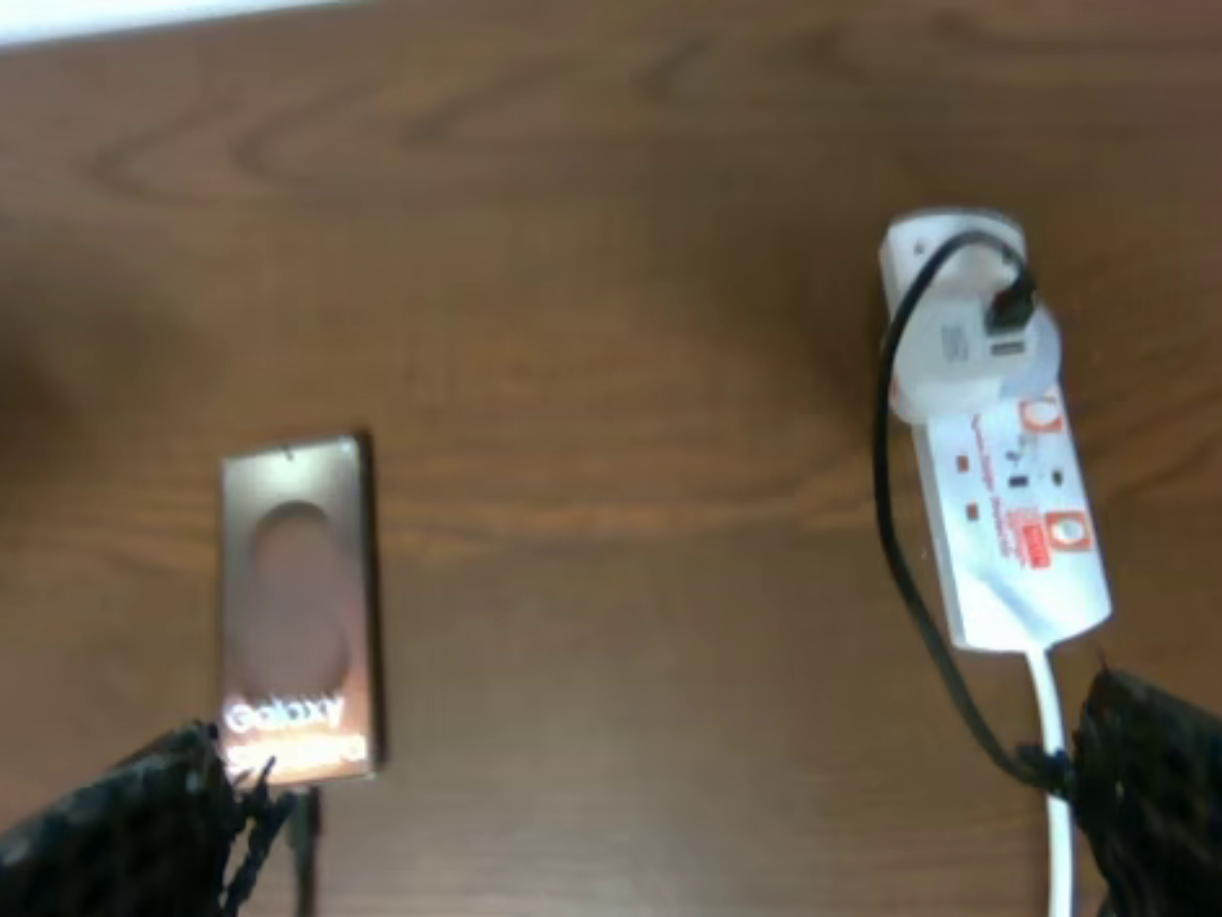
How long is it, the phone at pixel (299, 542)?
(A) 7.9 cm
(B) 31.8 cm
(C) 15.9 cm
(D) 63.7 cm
C
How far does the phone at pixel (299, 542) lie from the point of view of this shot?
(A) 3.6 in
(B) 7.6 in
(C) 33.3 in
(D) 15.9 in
D
